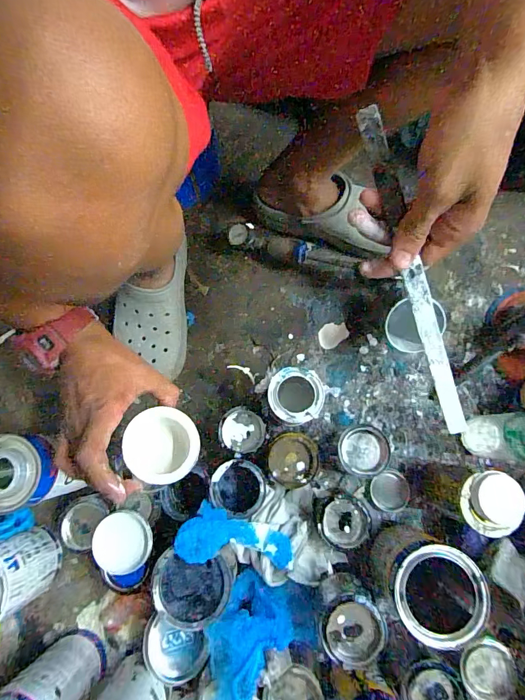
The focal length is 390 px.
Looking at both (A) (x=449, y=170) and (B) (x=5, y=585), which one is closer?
(A) (x=449, y=170)

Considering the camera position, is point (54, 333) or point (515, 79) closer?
point (515, 79)

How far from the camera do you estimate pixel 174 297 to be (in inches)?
23.78

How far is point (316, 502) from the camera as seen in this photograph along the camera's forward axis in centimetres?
59.3

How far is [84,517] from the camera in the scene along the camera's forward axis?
0.533 m

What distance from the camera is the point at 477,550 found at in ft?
1.739

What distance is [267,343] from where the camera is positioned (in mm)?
658

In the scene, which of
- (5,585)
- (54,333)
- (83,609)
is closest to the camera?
(54,333)

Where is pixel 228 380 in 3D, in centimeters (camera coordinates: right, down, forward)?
(-5.7, 5.1, 64.9)

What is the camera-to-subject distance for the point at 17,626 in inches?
21.58

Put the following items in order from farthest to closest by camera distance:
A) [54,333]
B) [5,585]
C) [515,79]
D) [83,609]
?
[83,609] → [5,585] → [54,333] → [515,79]

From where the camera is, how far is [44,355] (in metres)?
0.368

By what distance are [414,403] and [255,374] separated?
0.855ft

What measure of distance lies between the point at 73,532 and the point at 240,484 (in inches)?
9.29

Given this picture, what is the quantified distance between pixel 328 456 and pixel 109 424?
377 millimetres

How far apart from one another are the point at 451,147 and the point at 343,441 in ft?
1.325

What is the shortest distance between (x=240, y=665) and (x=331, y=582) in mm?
142

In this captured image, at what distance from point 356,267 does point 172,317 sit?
322 mm

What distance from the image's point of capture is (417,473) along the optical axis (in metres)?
0.606

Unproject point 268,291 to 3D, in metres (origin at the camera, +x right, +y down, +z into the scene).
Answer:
(0.010, -0.104, 0.678)

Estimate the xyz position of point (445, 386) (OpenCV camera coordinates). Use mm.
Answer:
(163, 32, 347)

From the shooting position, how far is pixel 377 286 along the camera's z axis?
2.164ft
